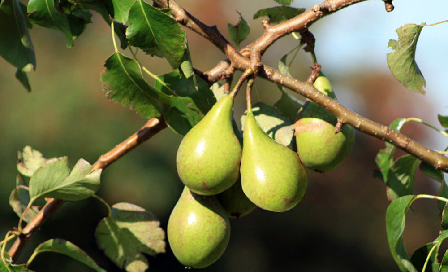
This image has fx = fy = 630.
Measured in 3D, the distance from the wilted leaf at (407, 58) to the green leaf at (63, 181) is 14.0in.
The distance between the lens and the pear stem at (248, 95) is 22.2in.
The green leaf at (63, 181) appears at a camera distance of 23.1in.
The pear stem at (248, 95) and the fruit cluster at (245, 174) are 2.9in apart.
